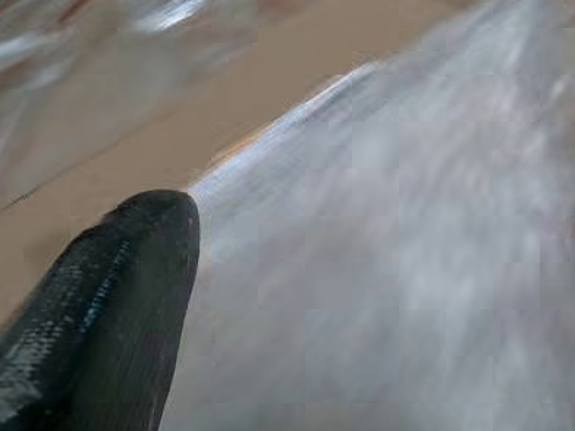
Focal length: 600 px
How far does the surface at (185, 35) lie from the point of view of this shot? About 32.0 cm
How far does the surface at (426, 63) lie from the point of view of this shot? About 20.5 cm
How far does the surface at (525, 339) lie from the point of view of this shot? About 12.7 cm
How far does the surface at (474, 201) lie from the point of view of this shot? About 15.8 cm
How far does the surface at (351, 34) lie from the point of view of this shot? About 23.7 cm
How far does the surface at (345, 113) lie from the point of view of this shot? About 20.4 cm
